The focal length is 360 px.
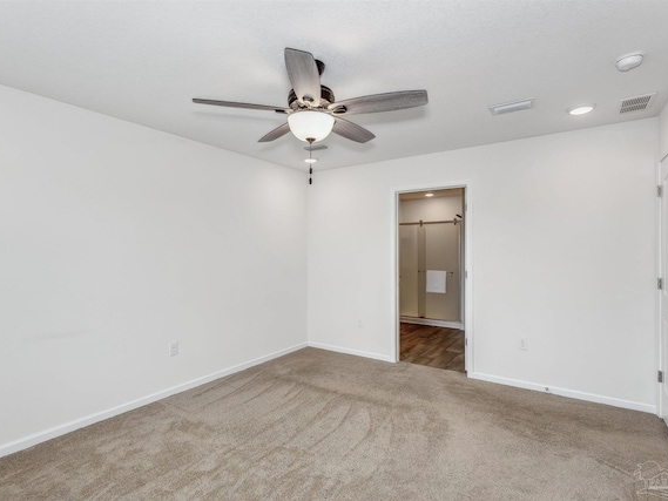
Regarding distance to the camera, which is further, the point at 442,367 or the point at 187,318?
the point at 442,367

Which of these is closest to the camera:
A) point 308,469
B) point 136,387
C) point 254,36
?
point 254,36

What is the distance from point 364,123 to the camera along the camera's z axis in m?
3.11

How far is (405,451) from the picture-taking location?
2.47m

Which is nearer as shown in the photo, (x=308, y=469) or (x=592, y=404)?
(x=308, y=469)

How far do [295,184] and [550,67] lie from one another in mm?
3223

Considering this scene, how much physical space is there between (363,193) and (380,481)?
3259 millimetres

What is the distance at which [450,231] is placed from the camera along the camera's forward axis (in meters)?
6.61

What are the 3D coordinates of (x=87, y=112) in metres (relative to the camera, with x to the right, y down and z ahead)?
(-1.93, -1.08, 2.77)

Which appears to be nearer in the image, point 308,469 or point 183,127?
point 308,469

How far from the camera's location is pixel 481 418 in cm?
296

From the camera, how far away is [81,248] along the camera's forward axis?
2.75 metres

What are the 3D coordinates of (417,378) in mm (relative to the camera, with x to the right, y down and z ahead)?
(879, 1356, 3853)

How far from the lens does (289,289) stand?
188 inches

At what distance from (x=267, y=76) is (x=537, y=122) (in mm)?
2347

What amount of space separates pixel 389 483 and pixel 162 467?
4.63 feet

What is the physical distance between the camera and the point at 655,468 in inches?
90.6

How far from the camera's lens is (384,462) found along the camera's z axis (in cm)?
234

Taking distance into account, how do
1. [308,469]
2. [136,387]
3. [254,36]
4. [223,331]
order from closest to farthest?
1. [254,36]
2. [308,469]
3. [136,387]
4. [223,331]

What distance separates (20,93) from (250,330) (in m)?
2.93

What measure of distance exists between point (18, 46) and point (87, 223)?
127cm

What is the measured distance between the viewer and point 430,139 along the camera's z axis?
3603 mm

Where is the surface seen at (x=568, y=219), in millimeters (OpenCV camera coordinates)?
(2174, -283, 3415)
